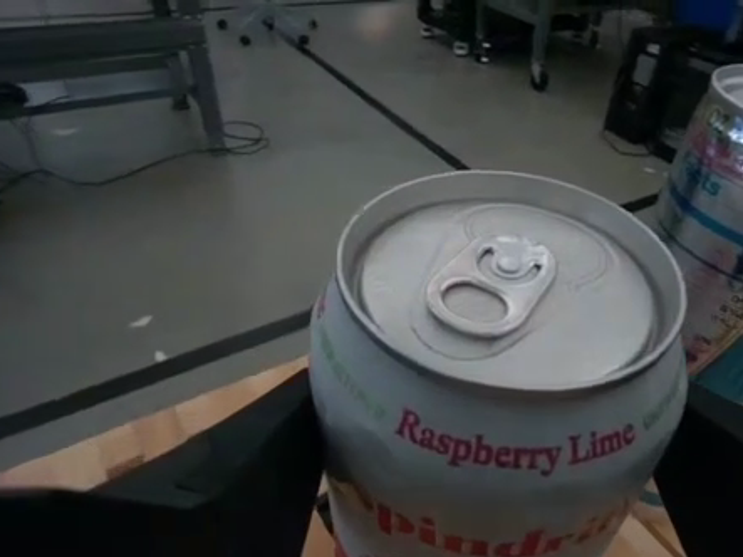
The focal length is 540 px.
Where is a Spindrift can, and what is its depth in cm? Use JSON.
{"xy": [495, 386], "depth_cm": 7.0}
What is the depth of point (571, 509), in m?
0.080
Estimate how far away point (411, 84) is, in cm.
325.5
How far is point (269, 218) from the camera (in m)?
2.044
